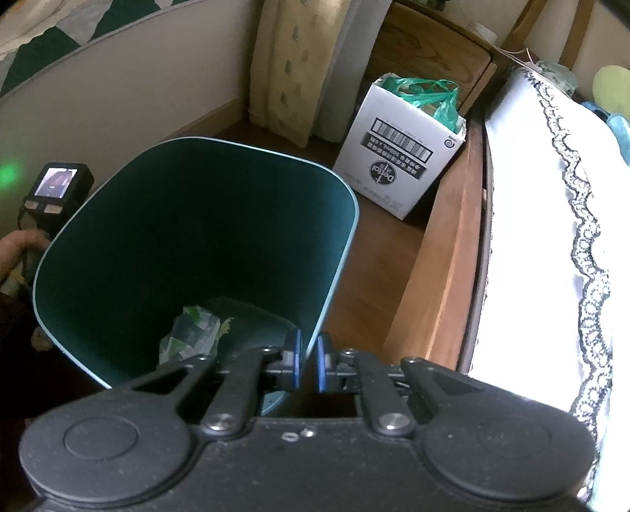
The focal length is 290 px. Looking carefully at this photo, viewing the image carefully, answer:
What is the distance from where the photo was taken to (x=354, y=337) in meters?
0.489

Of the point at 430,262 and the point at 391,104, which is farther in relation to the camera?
the point at 391,104

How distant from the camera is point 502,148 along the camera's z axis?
1.310ft

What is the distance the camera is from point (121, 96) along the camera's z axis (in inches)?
13.18

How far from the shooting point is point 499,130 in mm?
450

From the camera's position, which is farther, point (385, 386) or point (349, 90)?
point (349, 90)

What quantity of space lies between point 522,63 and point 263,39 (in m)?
0.622

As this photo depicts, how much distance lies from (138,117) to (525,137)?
25.26 inches

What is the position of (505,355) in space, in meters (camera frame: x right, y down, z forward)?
(0.144, 0.067, 0.174)

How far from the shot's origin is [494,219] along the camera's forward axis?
32.9 centimetres

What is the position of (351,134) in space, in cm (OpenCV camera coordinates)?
(8.2, -28.1, 57.5)

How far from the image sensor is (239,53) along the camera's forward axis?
0.514 metres

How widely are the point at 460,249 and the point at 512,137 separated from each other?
10.51 inches

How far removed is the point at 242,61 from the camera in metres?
0.541

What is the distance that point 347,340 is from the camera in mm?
481

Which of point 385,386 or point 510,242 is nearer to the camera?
point 385,386

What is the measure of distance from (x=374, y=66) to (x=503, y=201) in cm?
47.5
